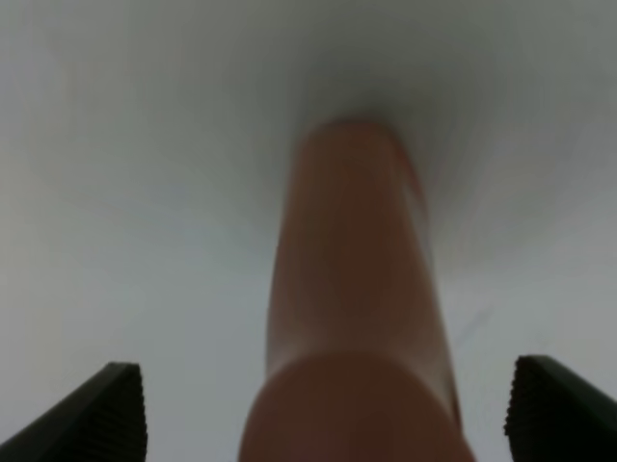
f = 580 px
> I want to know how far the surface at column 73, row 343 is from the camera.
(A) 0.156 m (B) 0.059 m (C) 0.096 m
A
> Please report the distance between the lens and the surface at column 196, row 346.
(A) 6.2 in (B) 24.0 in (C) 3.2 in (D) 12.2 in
A
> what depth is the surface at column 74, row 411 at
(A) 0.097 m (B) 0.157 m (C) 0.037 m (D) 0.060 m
A
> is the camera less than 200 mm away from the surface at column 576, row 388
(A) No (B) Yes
B
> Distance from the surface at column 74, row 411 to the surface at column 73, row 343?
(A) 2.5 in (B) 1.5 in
A
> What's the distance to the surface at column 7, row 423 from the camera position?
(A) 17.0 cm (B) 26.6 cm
A
